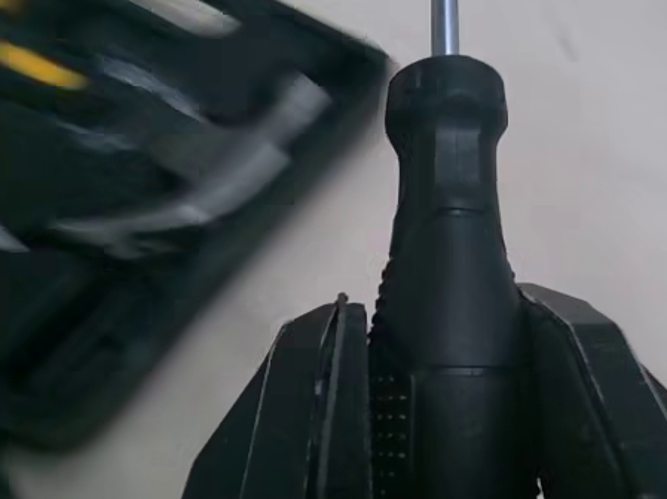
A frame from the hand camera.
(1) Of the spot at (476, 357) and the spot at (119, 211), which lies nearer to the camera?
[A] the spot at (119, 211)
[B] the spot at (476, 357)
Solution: [B]
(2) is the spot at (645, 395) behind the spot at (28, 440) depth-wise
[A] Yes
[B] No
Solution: [B]
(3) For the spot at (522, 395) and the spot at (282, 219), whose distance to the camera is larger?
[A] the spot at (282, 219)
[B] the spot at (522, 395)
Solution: [A]
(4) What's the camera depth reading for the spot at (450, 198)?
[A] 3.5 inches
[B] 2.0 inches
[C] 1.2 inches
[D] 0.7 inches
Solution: [A]
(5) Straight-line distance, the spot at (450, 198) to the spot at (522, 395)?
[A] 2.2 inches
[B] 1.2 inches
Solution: [B]
